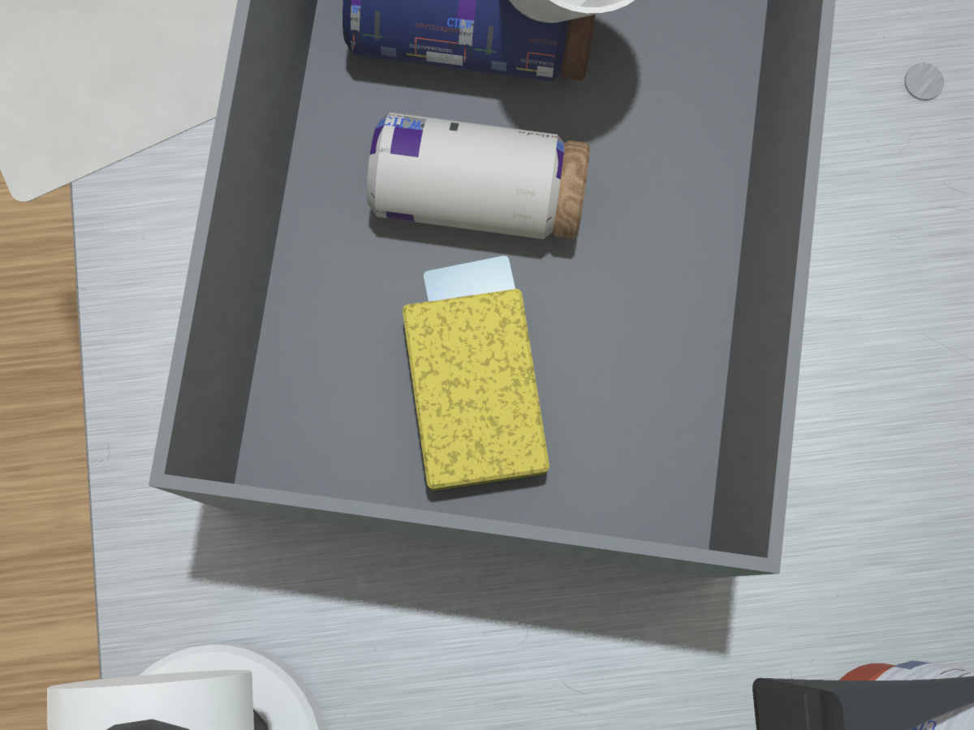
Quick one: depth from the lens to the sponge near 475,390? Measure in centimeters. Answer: 76.1 cm
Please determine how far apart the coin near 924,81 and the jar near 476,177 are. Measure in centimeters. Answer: 30.4 cm
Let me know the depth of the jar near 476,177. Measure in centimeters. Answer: 75.0 cm
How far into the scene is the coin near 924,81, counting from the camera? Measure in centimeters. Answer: 82.8 cm
